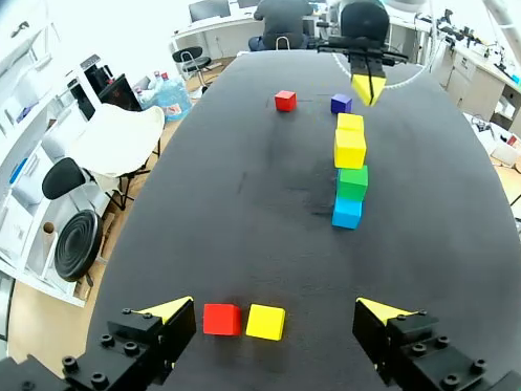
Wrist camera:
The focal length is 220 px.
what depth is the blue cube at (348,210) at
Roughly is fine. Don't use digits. two hundred thirty-four millimetres
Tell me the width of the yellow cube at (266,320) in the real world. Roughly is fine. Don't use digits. thirty-one millimetres
